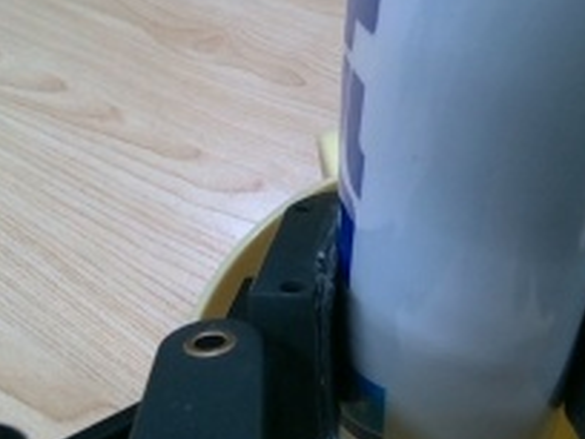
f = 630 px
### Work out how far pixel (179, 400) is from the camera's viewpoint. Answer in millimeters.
~63 millimeters.

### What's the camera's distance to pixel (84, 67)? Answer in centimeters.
~31.5 centimeters.

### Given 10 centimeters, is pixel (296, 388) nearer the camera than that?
Yes.

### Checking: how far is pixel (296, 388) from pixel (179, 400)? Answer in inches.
~0.7 inches.

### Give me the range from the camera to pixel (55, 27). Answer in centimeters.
~33.9 centimeters.

